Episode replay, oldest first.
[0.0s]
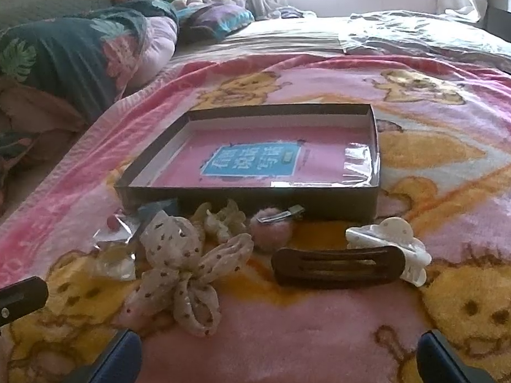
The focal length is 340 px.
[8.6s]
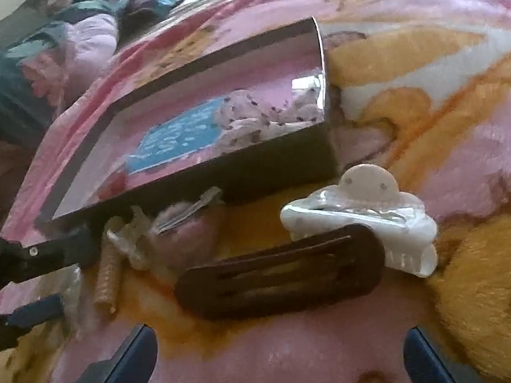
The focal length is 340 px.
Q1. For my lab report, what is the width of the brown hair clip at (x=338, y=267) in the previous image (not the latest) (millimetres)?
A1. The brown hair clip at (x=338, y=267) in the previous image (not the latest): about 31 mm.

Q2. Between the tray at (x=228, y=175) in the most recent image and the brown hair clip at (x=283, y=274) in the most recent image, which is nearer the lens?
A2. The brown hair clip.

